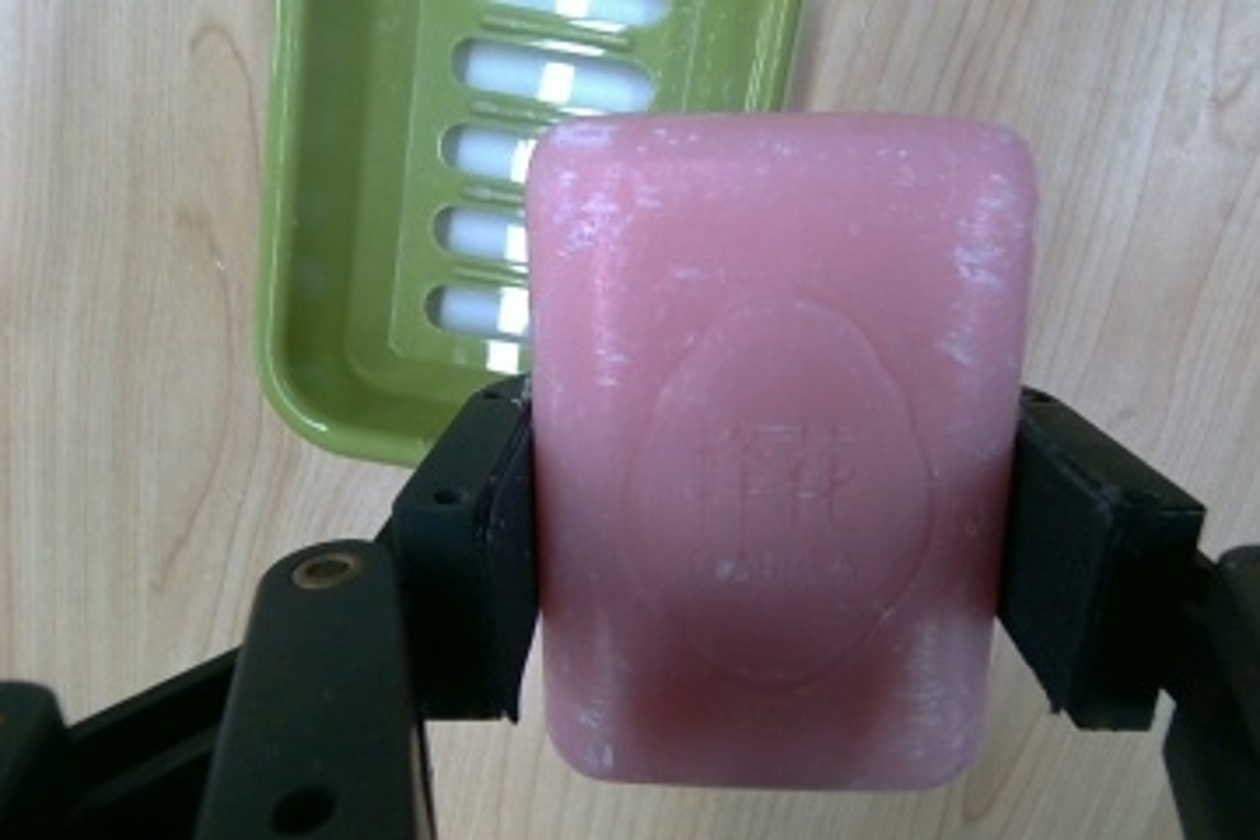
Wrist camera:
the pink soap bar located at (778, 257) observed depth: 7cm.
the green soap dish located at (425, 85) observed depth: 16cm.
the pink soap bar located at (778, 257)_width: 5cm.
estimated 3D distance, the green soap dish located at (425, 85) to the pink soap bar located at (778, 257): 12cm.
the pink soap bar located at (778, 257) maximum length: 7cm.
